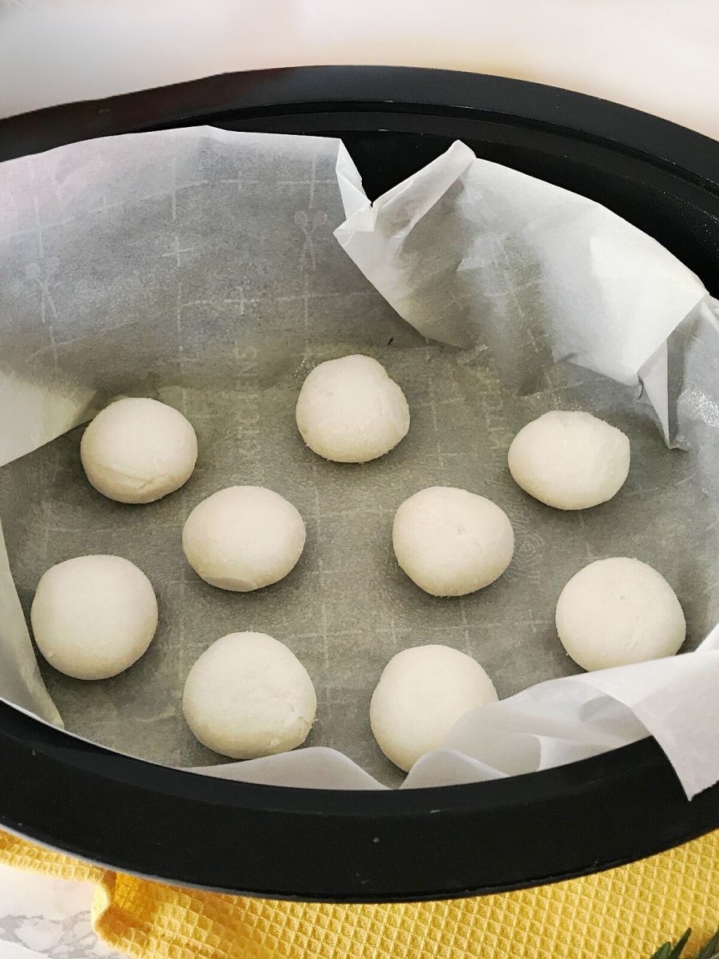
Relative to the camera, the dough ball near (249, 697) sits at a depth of 0.582 meters.
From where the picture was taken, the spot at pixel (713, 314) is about 0.600 meters away.
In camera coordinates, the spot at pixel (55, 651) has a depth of 0.597 meters.
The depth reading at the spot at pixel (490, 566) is 0.622 meters.
